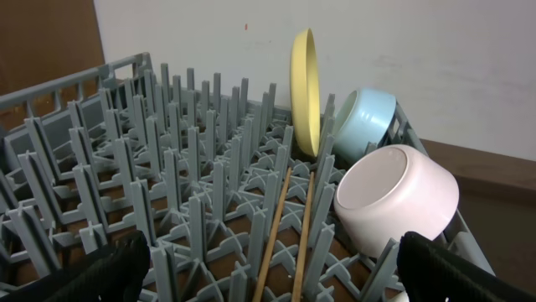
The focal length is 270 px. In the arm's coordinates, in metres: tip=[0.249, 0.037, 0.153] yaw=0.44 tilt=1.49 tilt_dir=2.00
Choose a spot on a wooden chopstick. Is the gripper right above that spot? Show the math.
Wooden chopstick: at (265, 265)
Going straight down, the gripper lands: below the picture
Error right in the picture ≈ 0.014 m
Error up in the picture ≈ 0.096 m
Picture right, in the arm's axes = (cos(yaw), sin(yaw)) = (cos(0.44), sin(0.44)) = (0.905, 0.426)
Picture up, in the arm's axes = (-sin(yaw), cos(yaw)) = (-0.426, 0.905)
Move = error right × picture right + error up × picture up = 0.014 × (0.905, 0.426) + 0.096 × (-0.426, 0.905) = (-0.028, 0.093) m
Goal = tip + move = (0.249, 0.037) + (-0.028, 0.093) = (0.221, 0.130) m
Distance to move = √((-0.028)² + 0.093²) = 0.097 m
Lined up (within 0.02 m)? 0.097 ≥ 0.02, so no
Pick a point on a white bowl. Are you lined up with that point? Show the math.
White bowl: at (397, 195)
Going straight down, the gripper lands: below the picture
Error right in the picture ≈ 0.113 m
Error up in the picture ≈ 0.109 m
Picture right, in the arm's axes = (cos(yaw), sin(yaw)) = (cos(0.44), sin(0.44)) = (0.905, 0.426)
Picture up, in the arm's axes = (-sin(yaw), cos(yaw)) = (-0.426, 0.905)
Move = error right × picture right + error up × picture up = 0.113 × (0.905, 0.426) + 0.109 × (-0.426, 0.905) = (0.056, 0.147) m
Goal = tip + move = (0.249, 0.037) + (0.056, 0.147) = (0.305, 0.184) m
Distance to move = √(0.056² + 0.147²) = 0.157 m
Lined up (within 0.02 m)? 0.157 ≥ 0.02, so no
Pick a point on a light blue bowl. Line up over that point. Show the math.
Light blue bowl: at (363, 118)
Going straight down, the gripper lands: below the picture
Error right in the picture ≈ 0.129 m
Error up in the picture ≈ 0.263 m
Picture right, in the arm's axes = (cos(yaw), sin(yaw)) = (cos(0.44), sin(0.44)) = (0.905, 0.426)
Picture up, in the arm's axes = (-sin(yaw), cos(yaw)) = (-0.426, 0.905)
Move = error right × picture right + error up × picture up = 0.129 × (0.905, 0.426) + 0.263 × (-0.426, 0.905) = (0.005, 0.293) m
Goal = tip + move = (0.249, 0.037) + (0.005, 0.293) = (0.254, 0.330) m
Distance to move = √(0.005² + 0.293²) = 0.293 m
Lined up already (within 0.02 m)? 0.293 ≥ 0.02, so no
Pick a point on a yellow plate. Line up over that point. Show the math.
Yellow plate: at (304, 70)
Going straight down, the gripper lands: below the picture
Error right in the picture ≈ 0.040 m
Error up in the picture ≈ 0.260 m
Picture right, in the arm's axes = (cos(yaw), sin(yaw)) = (cos(0.44), sin(0.44)) = (0.905, 0.426)
Picture up, in the arm's axes = (-sin(yaw), cos(yaw)) = (-0.426, 0.905)
Move = error right × picture right + error up × picture up = 0.040 × (0.905, 0.426) + 0.260 × (-0.426, 0.905) = (-0.075, 0.252) m
Goal = tip + move = (0.249, 0.037) + (-0.075, 0.252) = (0.174, 0.289) m
Distance to move = √((-0.075)² + 0.252²) = 0.263 m
Lined up already (within 0.02 m)? 0.263 ≥ 0.02, so no
